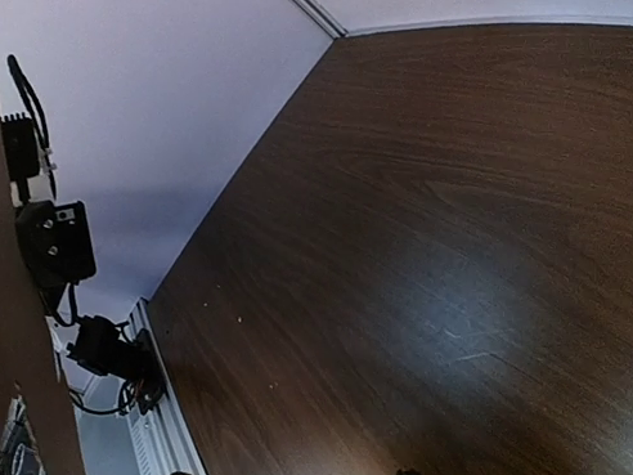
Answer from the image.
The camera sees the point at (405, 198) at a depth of 48.2 cm.
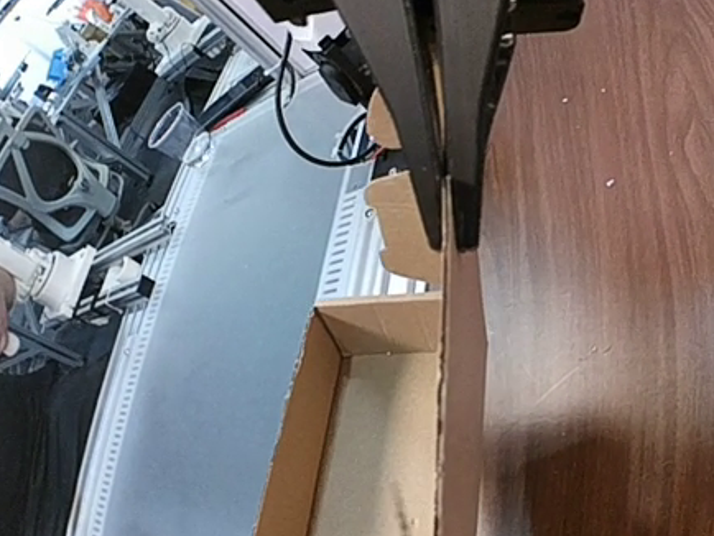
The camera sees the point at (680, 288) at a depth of 32.6 cm.
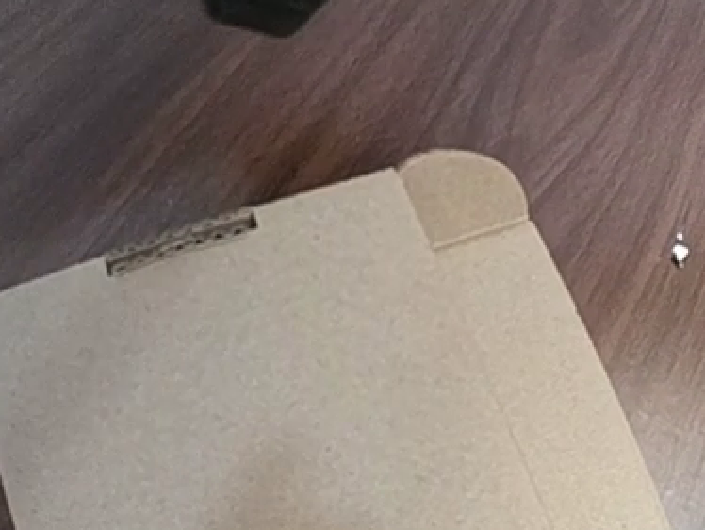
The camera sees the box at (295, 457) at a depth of 14.6 cm.
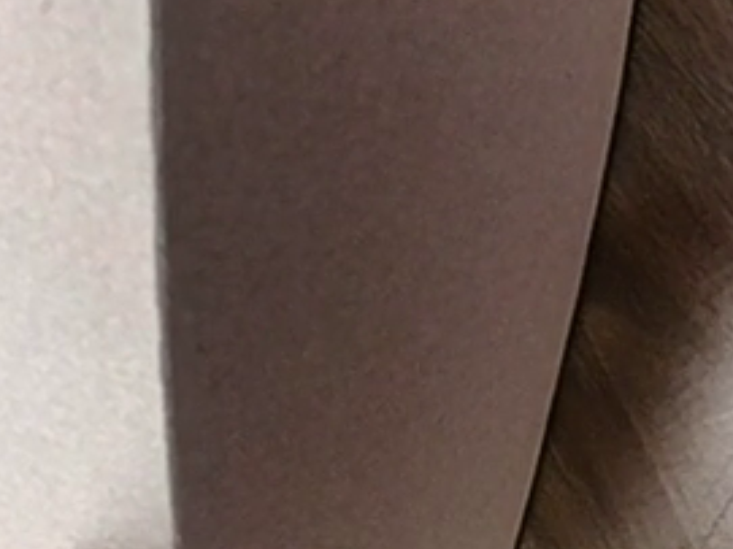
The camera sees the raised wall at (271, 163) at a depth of 7.8 cm.
